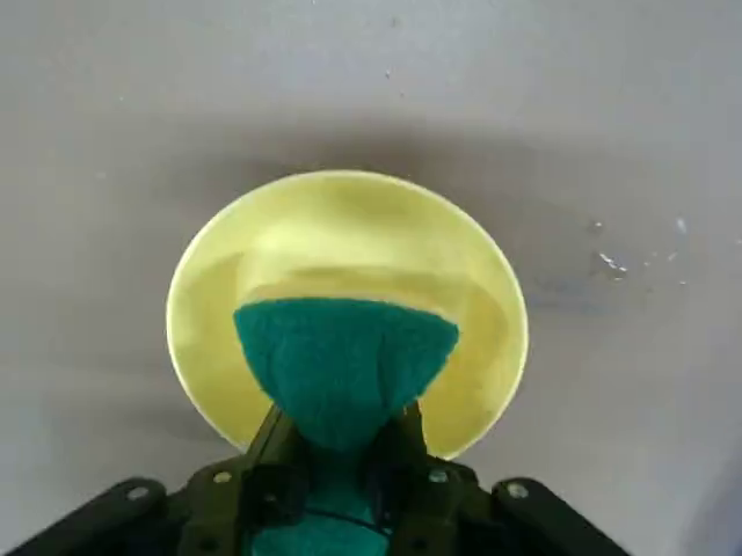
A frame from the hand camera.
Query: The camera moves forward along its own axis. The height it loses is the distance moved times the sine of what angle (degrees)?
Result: 67
